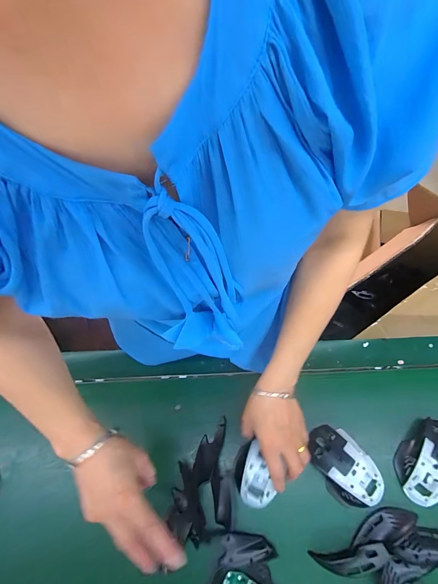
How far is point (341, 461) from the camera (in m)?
0.387
